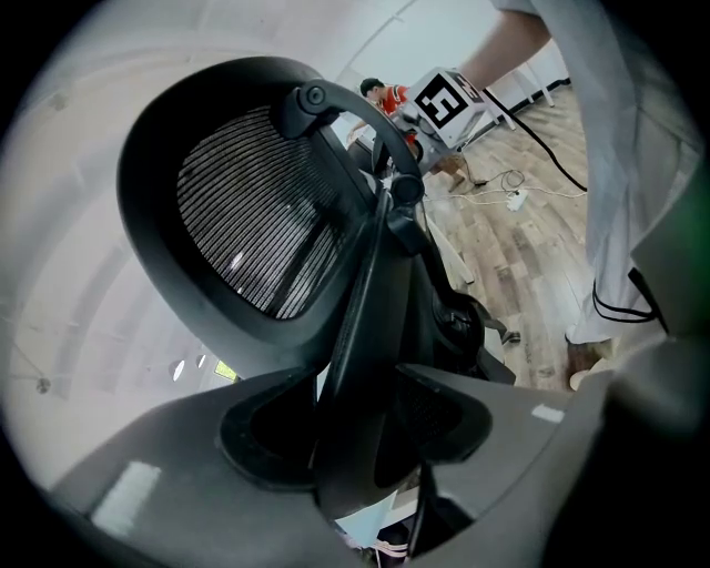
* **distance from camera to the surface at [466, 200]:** 59.2 inches
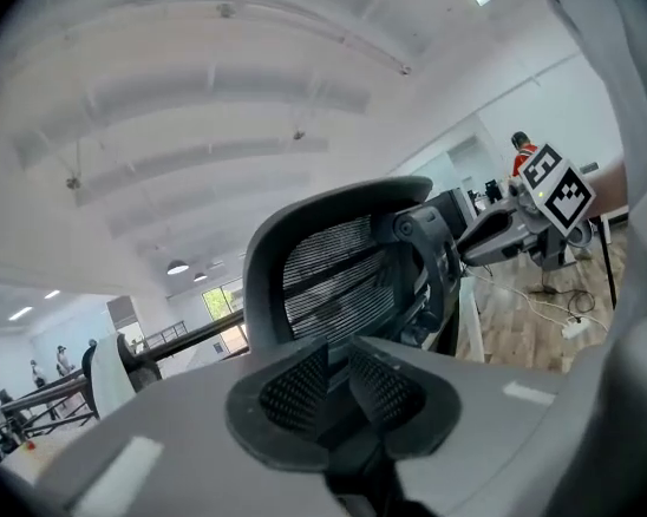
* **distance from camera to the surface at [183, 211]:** 143.2 inches
